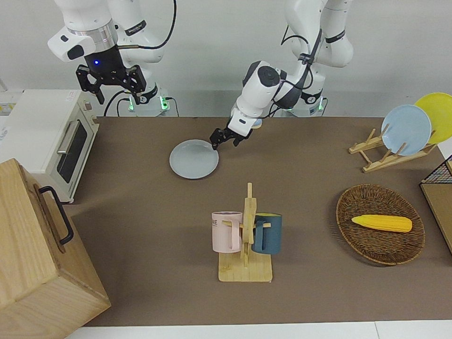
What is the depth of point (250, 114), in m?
0.862
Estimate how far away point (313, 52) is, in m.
0.859
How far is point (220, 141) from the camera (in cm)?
98.7
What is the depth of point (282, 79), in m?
0.867
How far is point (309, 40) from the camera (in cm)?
84.8
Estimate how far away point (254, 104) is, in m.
0.826
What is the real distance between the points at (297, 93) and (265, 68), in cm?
14.3
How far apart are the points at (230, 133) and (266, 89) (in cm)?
22.8
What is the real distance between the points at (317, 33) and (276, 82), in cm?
21.2
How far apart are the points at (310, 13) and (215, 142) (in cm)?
47.3
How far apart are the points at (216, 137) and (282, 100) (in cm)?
24.3
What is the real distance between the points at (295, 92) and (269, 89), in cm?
12.3
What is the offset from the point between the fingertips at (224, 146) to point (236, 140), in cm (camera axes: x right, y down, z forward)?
4.5, -2.1, 0.5
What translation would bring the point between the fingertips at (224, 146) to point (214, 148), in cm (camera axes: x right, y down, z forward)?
-3.3, 1.1, -3.6
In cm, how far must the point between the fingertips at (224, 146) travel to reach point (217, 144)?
6.9
